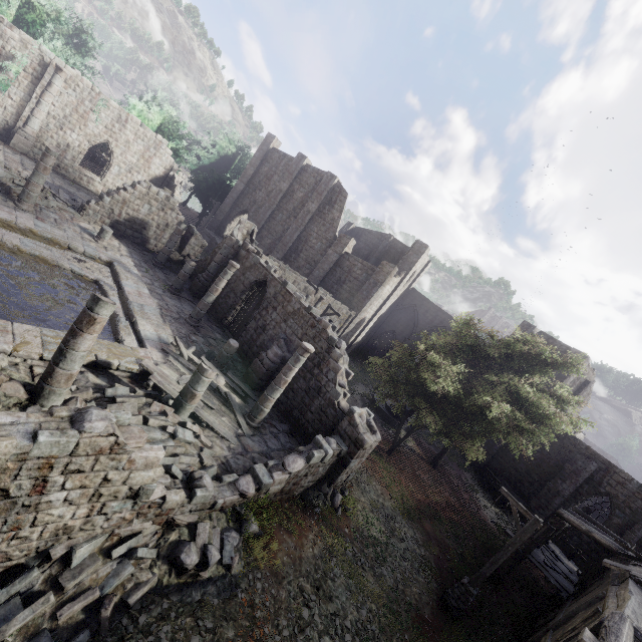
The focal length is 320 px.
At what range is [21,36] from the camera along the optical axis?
67.2 feet

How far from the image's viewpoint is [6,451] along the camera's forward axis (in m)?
4.39

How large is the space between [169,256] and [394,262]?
25.1m

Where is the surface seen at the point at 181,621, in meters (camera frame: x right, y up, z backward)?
(-2.96, -6.35, -6.79)

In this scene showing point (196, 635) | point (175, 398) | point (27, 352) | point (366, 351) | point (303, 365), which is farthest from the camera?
point (366, 351)

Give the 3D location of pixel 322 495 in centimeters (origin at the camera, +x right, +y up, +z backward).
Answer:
(6, -678, -1250)

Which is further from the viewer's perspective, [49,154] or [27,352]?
[49,154]

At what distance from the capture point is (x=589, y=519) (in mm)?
16859

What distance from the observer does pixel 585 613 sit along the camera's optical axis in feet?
30.6

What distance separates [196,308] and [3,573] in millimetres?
12106

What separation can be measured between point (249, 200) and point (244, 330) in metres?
22.1

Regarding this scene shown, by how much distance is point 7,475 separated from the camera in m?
4.64

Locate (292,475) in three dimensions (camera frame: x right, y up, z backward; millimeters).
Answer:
(-954, -5171, -10711)

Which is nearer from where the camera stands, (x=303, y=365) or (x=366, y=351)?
(x=303, y=365)

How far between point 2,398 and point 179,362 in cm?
583

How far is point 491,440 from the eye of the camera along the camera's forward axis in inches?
1134

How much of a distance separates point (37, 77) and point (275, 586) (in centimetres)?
3263

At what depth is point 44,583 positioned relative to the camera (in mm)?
5801

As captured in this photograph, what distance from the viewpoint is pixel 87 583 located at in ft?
20.1

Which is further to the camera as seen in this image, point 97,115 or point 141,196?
point 97,115

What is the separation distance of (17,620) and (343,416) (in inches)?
413

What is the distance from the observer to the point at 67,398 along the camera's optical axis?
7867 mm

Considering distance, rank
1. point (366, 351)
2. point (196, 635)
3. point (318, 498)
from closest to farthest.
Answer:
point (196, 635) → point (318, 498) → point (366, 351)
